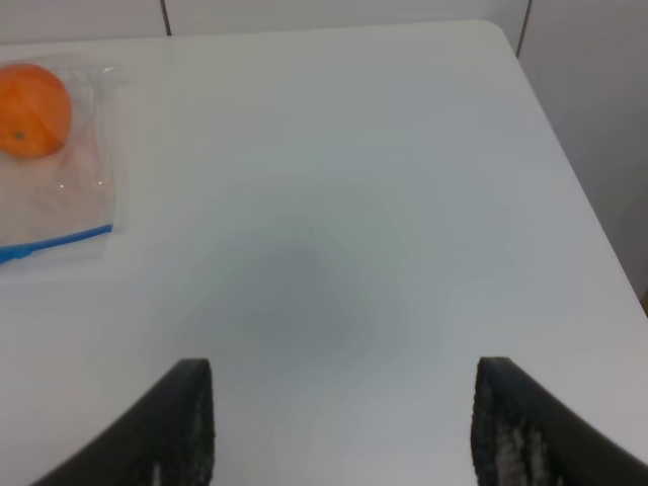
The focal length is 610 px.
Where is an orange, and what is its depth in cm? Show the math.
Pixel: (32, 109)
Edges: (36, 65), (36, 157)
Apparent size = 157 - 65 = 92 px
Real size: about 7.6 cm
Distance = focal length * real size / apparent size = 610 * 7.6 / 92 = 50.4 cm
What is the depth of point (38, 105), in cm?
50.0
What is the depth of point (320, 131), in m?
0.547
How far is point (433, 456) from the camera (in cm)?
35.9
